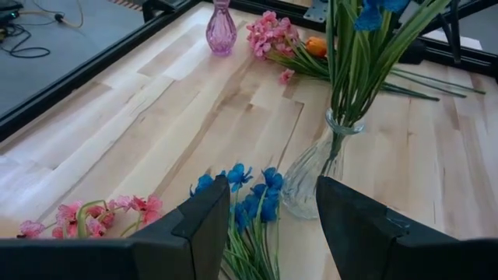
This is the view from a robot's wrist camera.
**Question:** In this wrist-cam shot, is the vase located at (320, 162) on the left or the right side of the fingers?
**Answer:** right

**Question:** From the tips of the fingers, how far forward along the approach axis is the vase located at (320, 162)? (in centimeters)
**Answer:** 14.4

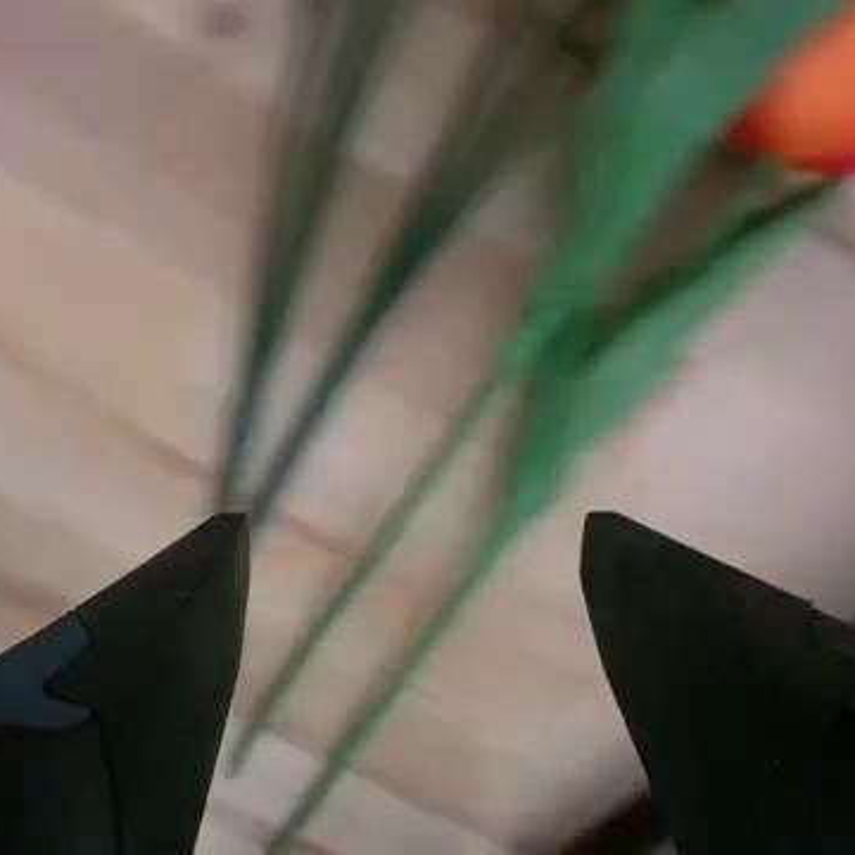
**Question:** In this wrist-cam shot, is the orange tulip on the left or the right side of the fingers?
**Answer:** right

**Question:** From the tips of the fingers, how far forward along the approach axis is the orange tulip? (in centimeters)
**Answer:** 4.3

